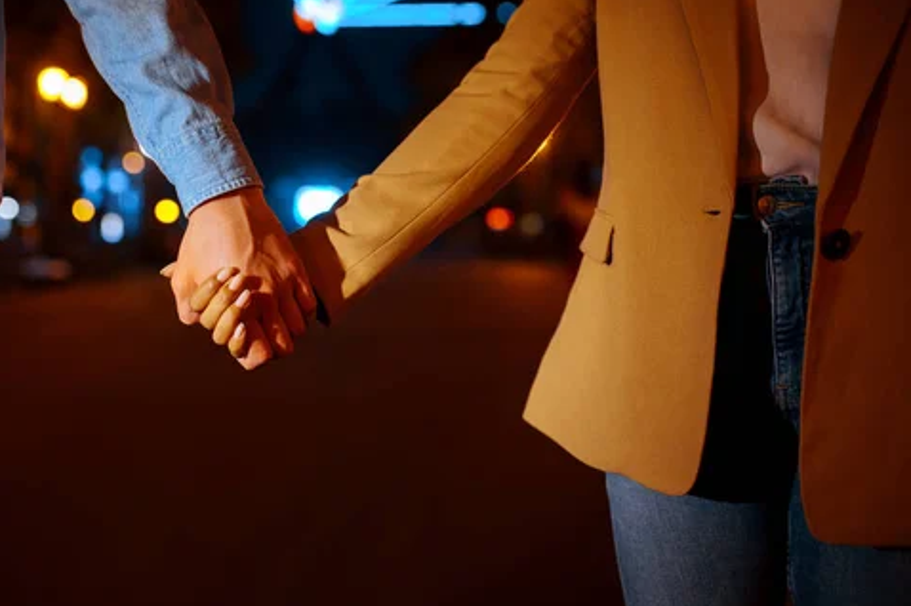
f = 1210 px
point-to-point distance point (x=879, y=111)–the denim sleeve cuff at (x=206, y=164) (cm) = 68.4
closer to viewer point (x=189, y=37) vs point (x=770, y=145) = point (x=770, y=145)
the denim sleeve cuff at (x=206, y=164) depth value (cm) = 134.6
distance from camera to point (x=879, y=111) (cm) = 108.1
